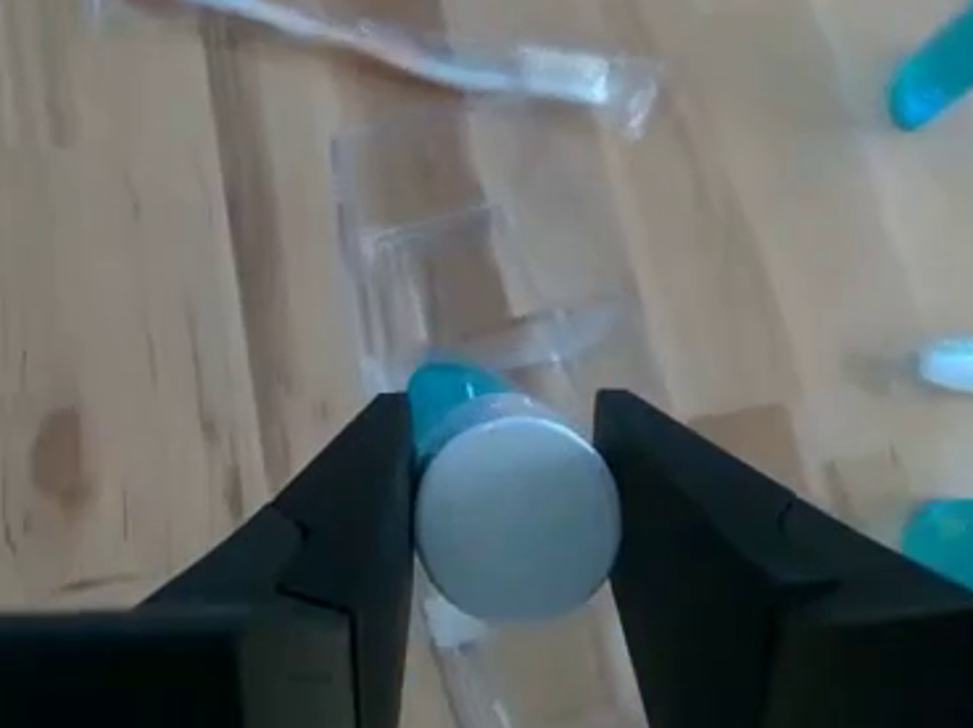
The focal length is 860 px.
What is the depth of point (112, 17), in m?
0.313
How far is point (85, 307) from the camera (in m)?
0.287
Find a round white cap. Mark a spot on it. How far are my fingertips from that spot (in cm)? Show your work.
Where the fingertips would meet: at (516, 421), depth ≈ 10.9 cm
Round white cap: at (518, 510), depth ≈ 9.0 cm
Ahead = object depth − fingertip depth = 9.0 − 10.9 = -1.9 cm
Right of the fingertips ≈ -0.2 cm
Down from the fingertips ≈ 0.6 cm
Straight-line distance = √(ahead² + right² + down²) = √((-1.9)² + (-0.2)² + 0.6²) = 2.0 cm
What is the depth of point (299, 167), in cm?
29.9
